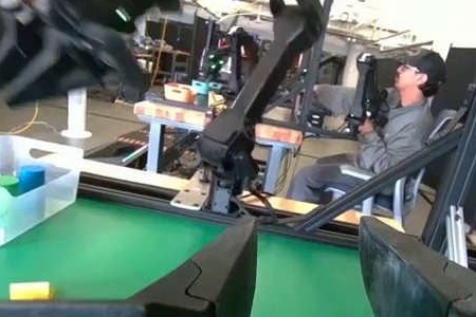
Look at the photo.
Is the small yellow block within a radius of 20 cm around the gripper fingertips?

No.

